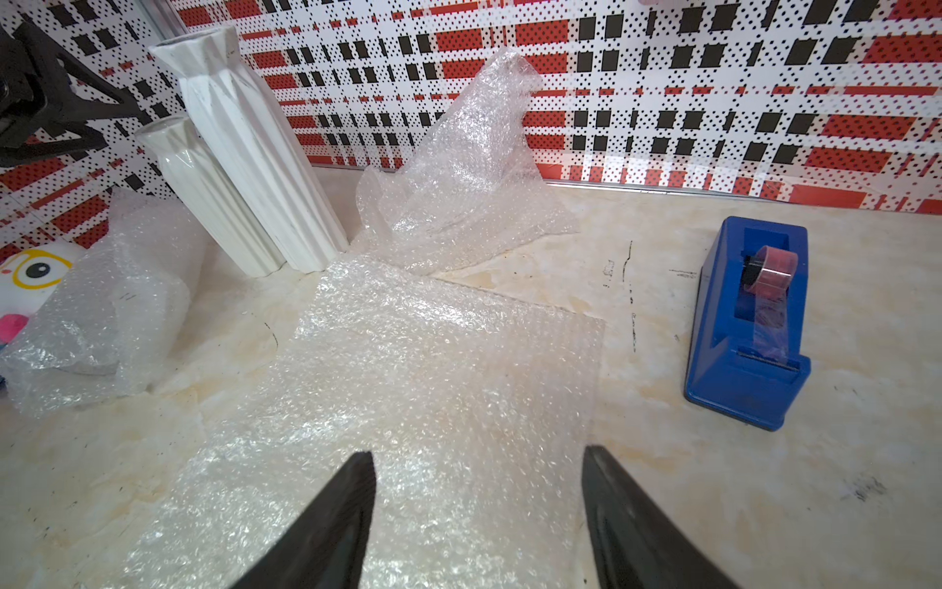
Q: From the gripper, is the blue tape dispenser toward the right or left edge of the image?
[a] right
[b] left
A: a
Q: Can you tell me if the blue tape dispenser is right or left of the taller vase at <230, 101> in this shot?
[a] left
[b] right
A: b
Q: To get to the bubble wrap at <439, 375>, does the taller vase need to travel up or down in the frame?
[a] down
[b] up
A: a
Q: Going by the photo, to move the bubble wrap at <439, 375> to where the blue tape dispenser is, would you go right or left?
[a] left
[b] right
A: b
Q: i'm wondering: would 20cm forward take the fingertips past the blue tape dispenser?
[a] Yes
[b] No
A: a
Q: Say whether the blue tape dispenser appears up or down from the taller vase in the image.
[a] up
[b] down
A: b
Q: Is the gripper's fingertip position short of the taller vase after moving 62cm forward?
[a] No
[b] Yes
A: a
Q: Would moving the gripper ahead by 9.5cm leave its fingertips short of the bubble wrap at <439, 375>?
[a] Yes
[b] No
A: a
